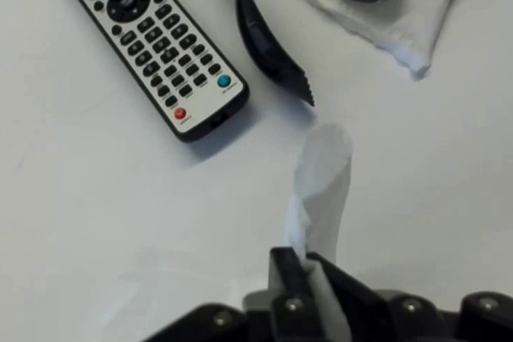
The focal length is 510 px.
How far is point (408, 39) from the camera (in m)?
0.291
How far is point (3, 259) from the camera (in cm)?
33.3
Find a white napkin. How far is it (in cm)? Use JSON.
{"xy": [398, 23], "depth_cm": 29.5}
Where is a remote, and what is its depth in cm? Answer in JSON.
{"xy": [193, 86], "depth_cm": 30.6}
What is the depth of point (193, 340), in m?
0.110
